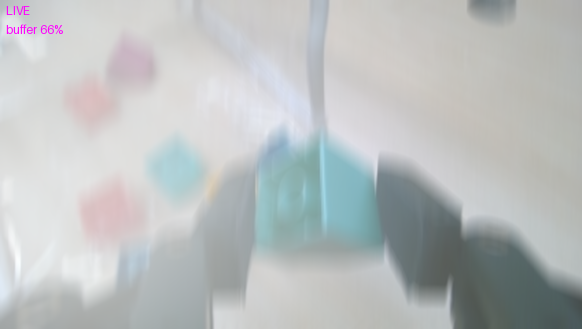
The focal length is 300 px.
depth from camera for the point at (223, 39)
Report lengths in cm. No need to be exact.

About 30 cm.

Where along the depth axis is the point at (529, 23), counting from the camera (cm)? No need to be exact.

About 29 cm.

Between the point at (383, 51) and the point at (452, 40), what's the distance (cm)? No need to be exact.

About 7 cm.

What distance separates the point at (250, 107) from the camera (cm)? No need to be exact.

About 26 cm.

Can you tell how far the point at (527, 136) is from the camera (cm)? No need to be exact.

About 23 cm.

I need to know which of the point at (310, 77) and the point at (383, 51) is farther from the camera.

The point at (383, 51).

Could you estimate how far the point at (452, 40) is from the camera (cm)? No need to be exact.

About 29 cm.

